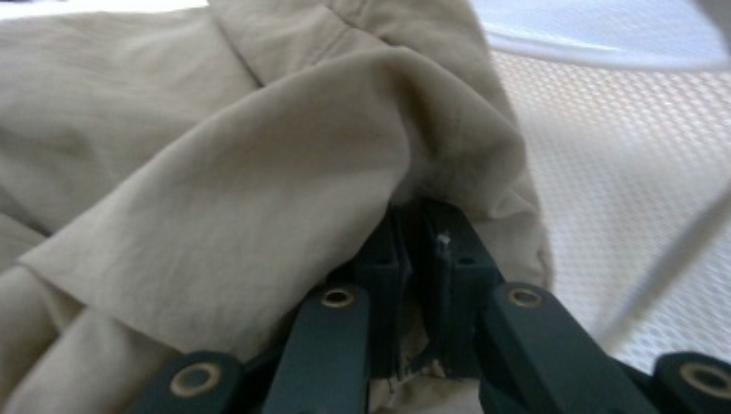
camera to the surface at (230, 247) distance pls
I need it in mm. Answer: 78 millimetres
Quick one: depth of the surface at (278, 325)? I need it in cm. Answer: 7.5 centimetres
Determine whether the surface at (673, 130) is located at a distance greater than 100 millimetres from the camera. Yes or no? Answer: yes
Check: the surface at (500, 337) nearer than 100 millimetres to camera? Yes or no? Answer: yes
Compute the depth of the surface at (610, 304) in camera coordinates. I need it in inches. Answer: 5.9 inches
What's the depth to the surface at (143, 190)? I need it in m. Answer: 0.079 metres
